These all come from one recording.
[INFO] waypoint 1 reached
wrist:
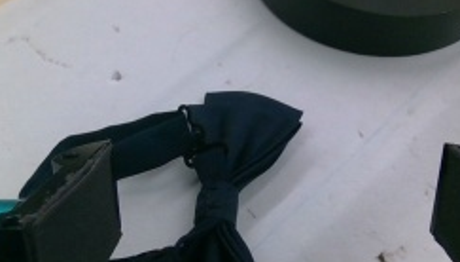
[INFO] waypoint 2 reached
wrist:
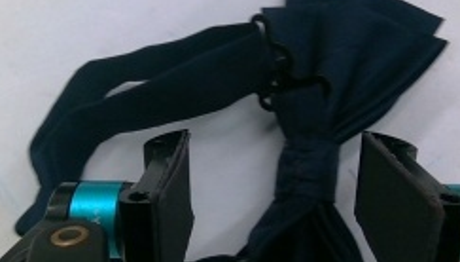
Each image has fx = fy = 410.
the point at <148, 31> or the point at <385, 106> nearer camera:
the point at <385, 106>
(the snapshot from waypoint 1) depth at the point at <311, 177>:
19 centimeters
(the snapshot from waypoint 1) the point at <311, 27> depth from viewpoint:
22 centimeters
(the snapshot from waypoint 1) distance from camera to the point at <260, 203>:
18 centimeters
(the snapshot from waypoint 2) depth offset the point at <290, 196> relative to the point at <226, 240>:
-3 centimeters
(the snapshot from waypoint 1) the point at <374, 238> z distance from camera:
17 centimeters
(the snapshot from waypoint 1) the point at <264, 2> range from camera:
24 centimeters
